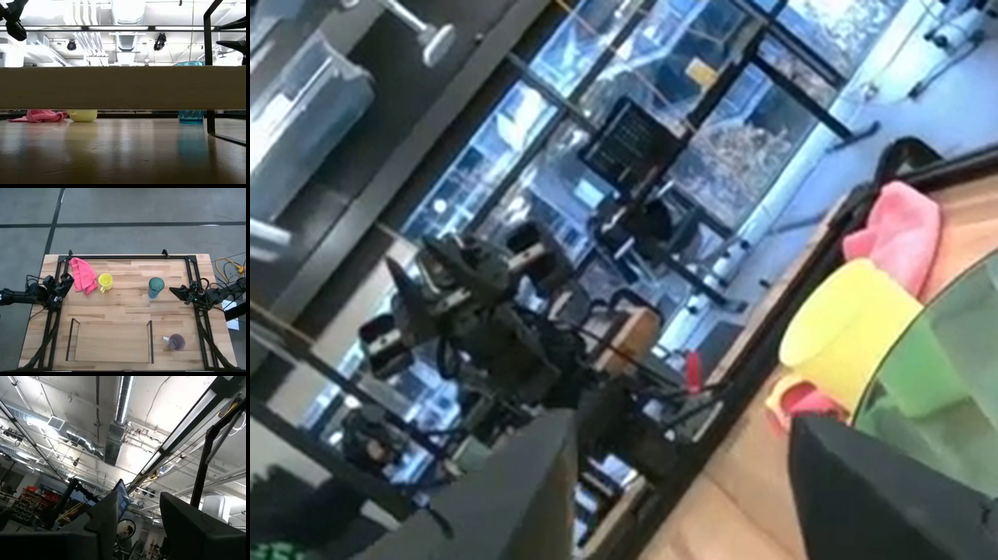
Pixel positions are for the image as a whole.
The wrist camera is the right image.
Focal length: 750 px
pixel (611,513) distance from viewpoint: 876 mm
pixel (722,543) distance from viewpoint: 611 mm
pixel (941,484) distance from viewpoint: 81 mm
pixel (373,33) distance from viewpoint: 4469 mm
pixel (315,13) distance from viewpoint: 3790 mm
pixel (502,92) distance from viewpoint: 4535 mm
